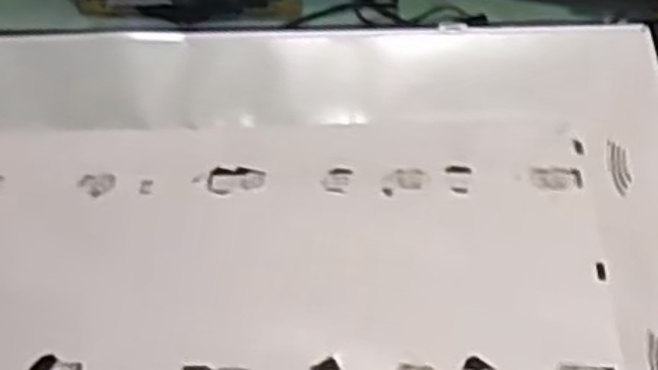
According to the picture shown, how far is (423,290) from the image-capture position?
2.108 ft

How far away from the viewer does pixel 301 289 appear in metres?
0.64

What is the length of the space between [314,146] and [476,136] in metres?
0.12

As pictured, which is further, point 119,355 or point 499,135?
point 499,135

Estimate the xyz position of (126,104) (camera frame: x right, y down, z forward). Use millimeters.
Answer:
(-157, -63, 770)

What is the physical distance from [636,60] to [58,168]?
1.428 feet

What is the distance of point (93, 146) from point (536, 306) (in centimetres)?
35.0

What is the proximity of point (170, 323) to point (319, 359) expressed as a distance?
10.0cm

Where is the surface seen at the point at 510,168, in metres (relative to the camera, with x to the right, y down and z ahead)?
(0.132, -0.012, 0.707)

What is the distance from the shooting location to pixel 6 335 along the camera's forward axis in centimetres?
63.7

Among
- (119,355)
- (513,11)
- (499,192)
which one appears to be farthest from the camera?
(513,11)

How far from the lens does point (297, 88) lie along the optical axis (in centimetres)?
74.6

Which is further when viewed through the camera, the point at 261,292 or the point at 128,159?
the point at 128,159

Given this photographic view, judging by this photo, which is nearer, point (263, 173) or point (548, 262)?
point (548, 262)

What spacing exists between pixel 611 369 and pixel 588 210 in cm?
12.0

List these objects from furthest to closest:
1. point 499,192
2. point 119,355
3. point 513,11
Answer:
point 513,11 > point 499,192 > point 119,355

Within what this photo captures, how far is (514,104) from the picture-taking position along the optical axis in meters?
0.74

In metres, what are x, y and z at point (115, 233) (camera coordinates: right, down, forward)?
(-0.147, 0.033, 0.687)

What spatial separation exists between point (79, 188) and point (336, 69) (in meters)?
0.21

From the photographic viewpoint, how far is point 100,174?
0.73 metres

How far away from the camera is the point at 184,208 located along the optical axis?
27.52 inches

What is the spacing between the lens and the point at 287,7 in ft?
2.87

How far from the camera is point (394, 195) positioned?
0.70 metres
